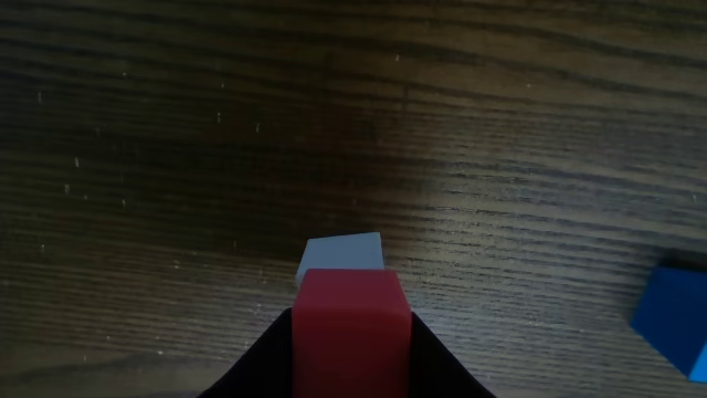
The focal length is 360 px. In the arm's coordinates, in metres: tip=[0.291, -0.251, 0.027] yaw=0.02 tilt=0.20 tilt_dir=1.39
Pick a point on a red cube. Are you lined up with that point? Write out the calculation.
Red cube: at (352, 325)
Where the gripper would land: (346, 332)
Error right in the image ≈ 0.001 m
Error up in the image ≈ 0.012 m
Image right, in the arm's axes = (cos(yaw), sin(yaw)) = (cos(0.02), sin(0.02)) = (1.000, 0.020)
Image up, in the arm's axes = (-sin(yaw), cos(yaw)) = (-0.020, 1.000)
Move = error right × image right + error up × image up = 0.001 × (1.000, 0.020) + 0.012 × (-0.020, 1.000) = (0.001, 0.012) m
Target = tip + move = (0.291, -0.251) + (0.001, 0.012) = (0.292, -0.239) m
Length of the move = √(0.001² + 0.012²) = 0.012 m
Lined up (within 0.02 m)? 0.012 < 0.02, so yes
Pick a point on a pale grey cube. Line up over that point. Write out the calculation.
Pale grey cube: at (344, 253)
Where the gripper would land: (346, 332)
Error right in the image ≈ -0.002 m
Error up in the image ≈ 0.011 m
Image right, in the arm's axes = (cos(yaw), sin(yaw)) = (cos(0.02), sin(0.02)) = (1.000, 0.020)
Image up, in the arm's axes = (-sin(yaw), cos(yaw)) = (-0.020, 1.000)
Move = error right × image right + error up × image up = -0.002 × (1.000, 0.020) + 0.011 × (-0.020, 1.000) = (-0.002, 0.011) m
Target = tip + move = (0.291, -0.251) + (-0.002, 0.011) = (0.289, -0.240) m
Length of the move = √((-0.002)² + 0.011²) = 0.011 m
Already lined up (within 0.02 m)? 0.011 < 0.02, so yes
